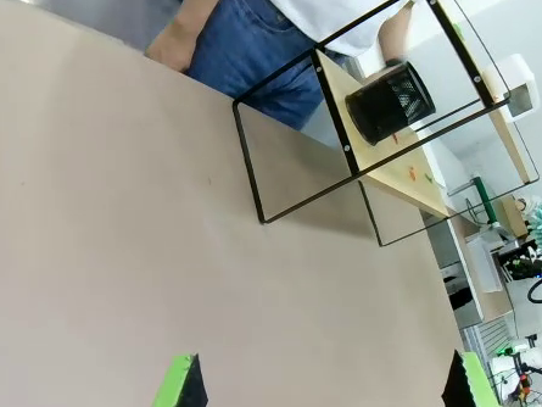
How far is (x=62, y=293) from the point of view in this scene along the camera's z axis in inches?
13.51

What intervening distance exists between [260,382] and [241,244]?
0.596 feet

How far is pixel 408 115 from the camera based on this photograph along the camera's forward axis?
565 mm

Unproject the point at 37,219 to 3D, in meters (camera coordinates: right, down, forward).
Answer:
(-0.209, 0.010, 0.355)

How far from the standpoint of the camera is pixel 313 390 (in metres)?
0.554

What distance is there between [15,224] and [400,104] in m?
0.472

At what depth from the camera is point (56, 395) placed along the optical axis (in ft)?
0.957

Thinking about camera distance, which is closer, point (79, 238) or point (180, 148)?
point (79, 238)

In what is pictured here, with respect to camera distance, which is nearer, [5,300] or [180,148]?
[5,300]

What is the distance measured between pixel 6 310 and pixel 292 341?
0.375 meters

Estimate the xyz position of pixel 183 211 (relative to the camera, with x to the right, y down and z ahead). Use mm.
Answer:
(-104, 8, 514)

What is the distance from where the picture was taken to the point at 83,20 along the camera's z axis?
57.01 inches

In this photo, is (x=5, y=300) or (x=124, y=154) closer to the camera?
(x=5, y=300)

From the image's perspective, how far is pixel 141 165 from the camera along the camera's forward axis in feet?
1.617

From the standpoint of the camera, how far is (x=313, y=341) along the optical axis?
1.994ft

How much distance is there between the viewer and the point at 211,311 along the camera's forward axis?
47.5 cm

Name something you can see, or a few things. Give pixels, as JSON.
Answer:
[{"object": "shelf", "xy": [398, 168]}]

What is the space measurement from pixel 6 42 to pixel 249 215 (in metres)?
0.391
